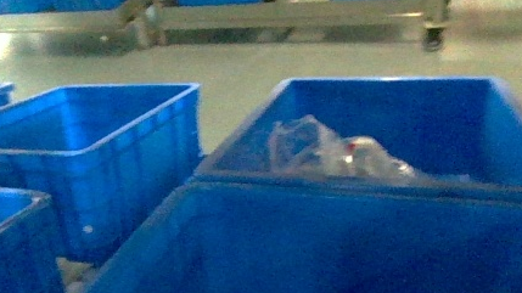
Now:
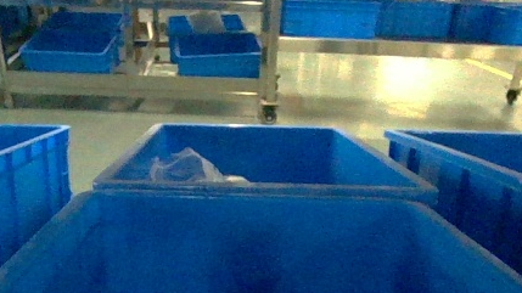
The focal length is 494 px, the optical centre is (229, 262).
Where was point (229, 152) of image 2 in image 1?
[363, 107]
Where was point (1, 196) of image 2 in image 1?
[128, 168]
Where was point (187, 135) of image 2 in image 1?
[317, 92]
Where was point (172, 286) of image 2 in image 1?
[267, 278]
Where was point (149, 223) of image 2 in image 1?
[245, 217]
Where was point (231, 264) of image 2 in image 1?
[327, 262]
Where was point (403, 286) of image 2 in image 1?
out of view
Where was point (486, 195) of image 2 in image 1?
out of view
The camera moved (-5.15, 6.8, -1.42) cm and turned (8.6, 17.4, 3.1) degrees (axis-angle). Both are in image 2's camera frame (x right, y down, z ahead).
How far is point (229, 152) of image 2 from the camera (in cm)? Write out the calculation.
Same point in image 1: (363, 107)
Lens distortion: small
Corrected for the turn = (363, 107) rotated by (-8.6, -17.4, -3.1) degrees = (202, 187)
Disparity in y = 187 - 152 = 35 px
Pixels from centre = 187 - 262 = -75 px
Depth = (focal length * move down - pixels from centre * move ahead) / disparity = (494 * 6.8 - (-75) * (-1.42)) / 35 = (3359.2 - 106.5) / 35 = 3252.7 / 35 = 92.9 cm
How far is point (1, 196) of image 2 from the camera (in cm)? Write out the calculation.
Same point in image 1: (128, 168)
Lens distortion: small
Corrected for the turn = (128, 168) rotated by (-8.6, -17.4, -3.1) degrees = (-45, 248)
Disparity in y = 248 - 196 = 52 px
Pixels from centre = 248 - 262 = -14 px
Depth = (focal length * move down - pixels from centre * move ahead) / disparity = (494 * 6.8 - (-14) * (-1.42)) / 52 = (3359.2 - 19.88) / 52 = 3339.32 / 52 = 64.2 cm
